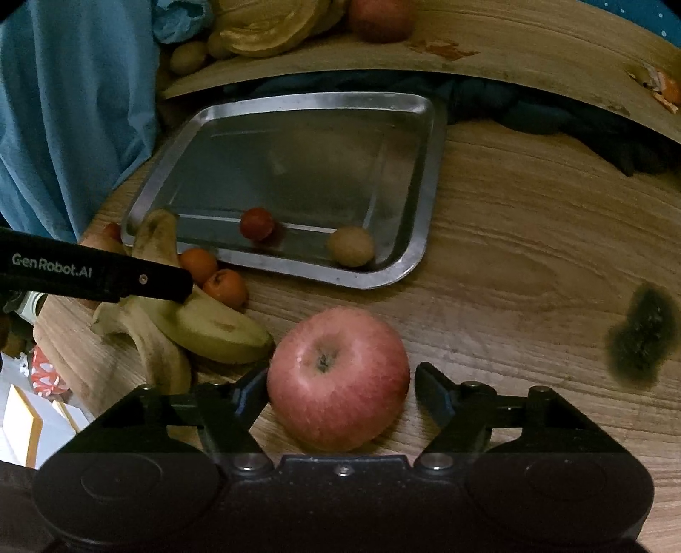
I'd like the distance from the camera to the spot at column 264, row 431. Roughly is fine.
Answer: The camera is 6 inches from the spot at column 264, row 431.
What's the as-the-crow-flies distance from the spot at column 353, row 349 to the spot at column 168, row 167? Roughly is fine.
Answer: Close to 12 inches.
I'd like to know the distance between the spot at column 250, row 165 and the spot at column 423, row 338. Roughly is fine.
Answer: ~9 inches
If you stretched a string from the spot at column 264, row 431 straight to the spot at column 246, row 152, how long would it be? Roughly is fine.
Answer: I'd say 10 inches.
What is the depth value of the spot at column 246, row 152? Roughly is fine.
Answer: About 11 inches.
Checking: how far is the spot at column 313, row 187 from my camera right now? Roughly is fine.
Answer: 9 inches, roughly.
